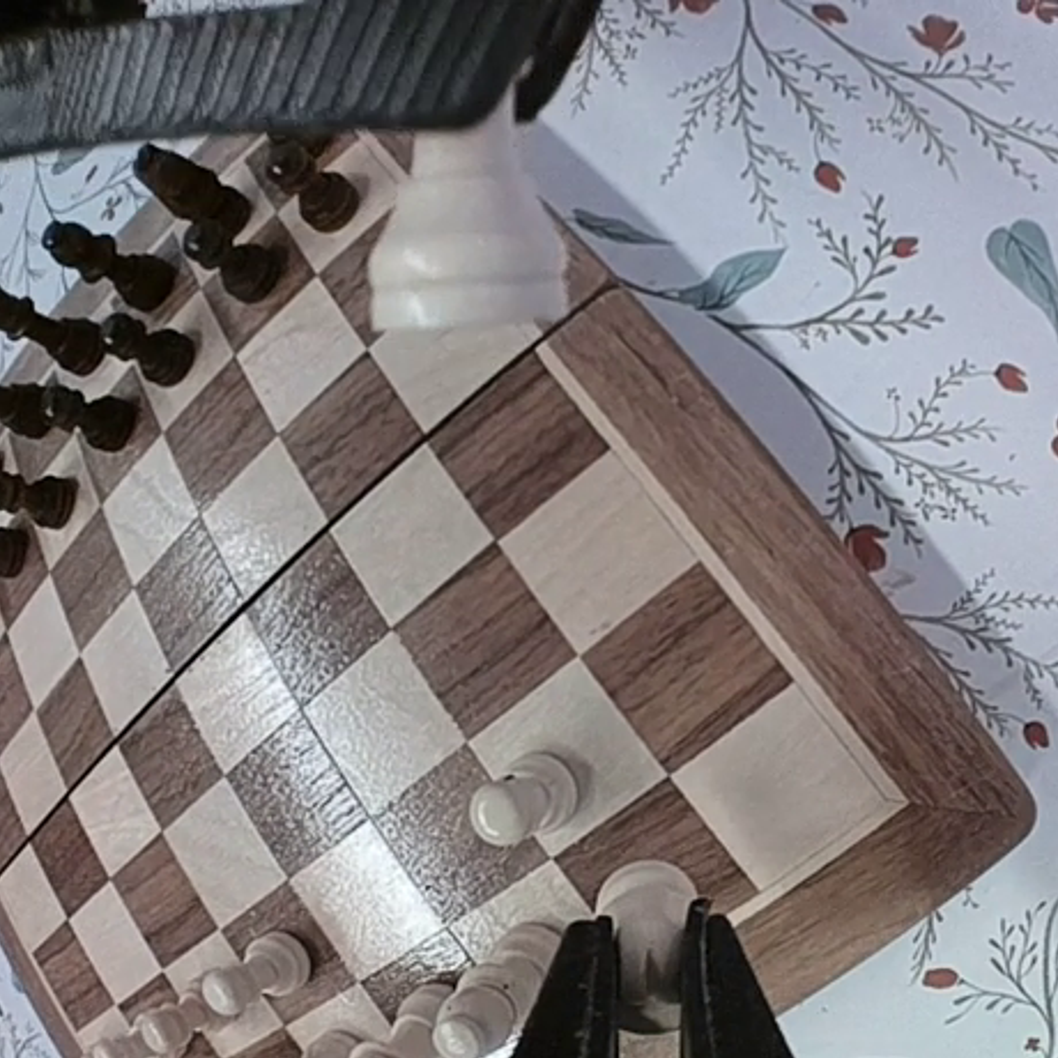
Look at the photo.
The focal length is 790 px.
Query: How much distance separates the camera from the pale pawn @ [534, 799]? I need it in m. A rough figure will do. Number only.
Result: 0.13
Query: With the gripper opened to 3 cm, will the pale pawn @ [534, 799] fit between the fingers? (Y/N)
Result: Y.
